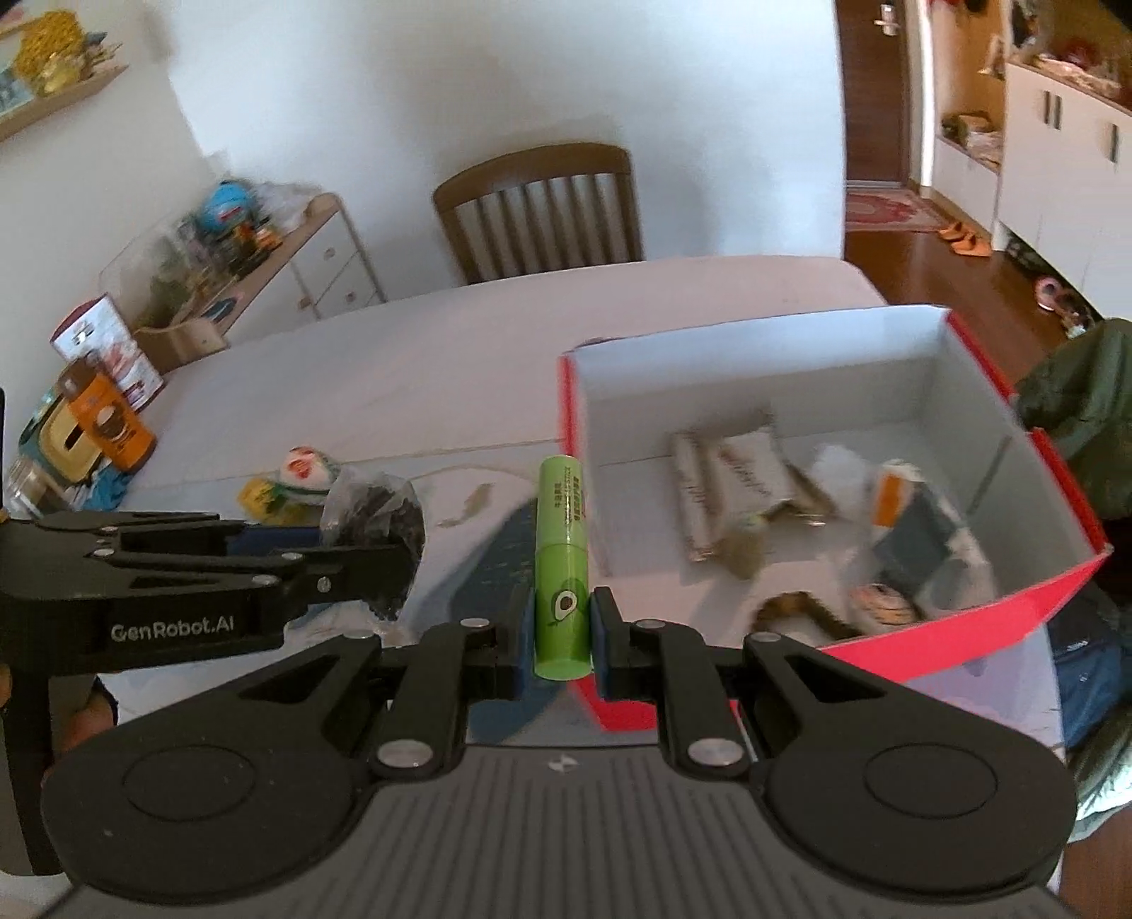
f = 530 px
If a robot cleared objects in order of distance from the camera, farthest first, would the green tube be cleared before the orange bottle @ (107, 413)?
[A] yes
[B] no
B
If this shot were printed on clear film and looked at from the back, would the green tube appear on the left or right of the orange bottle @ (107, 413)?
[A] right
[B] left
B
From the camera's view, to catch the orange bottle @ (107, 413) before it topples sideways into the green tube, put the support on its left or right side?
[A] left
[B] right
B
